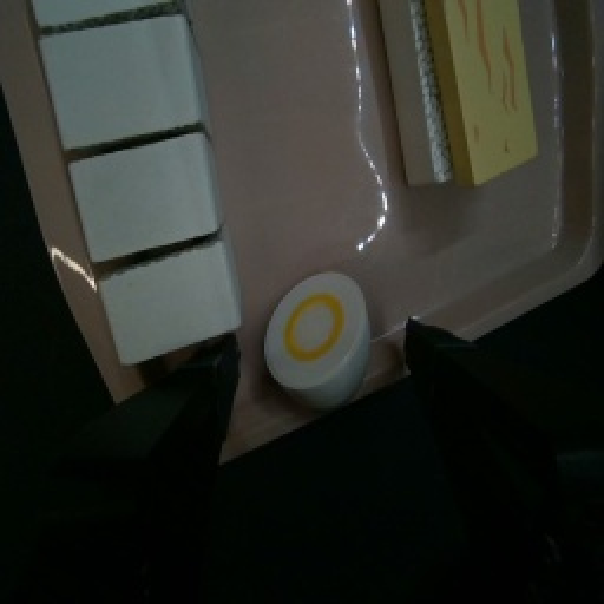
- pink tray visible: yes
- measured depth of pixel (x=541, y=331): 16 cm
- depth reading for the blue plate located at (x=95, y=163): not in the image
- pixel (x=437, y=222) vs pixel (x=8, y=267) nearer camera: pixel (x=8, y=267)
